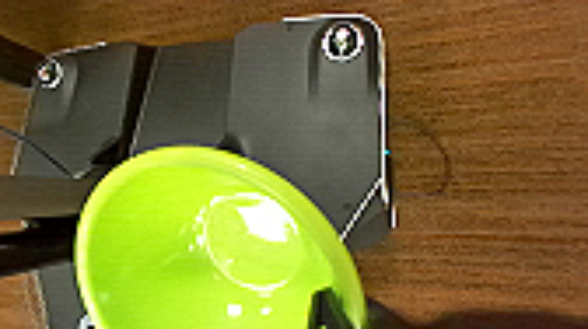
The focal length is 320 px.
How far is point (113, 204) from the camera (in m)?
0.13
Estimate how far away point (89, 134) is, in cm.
55.2
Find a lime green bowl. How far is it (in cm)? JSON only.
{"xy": [211, 250], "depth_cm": 16.9}
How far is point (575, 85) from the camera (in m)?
0.59
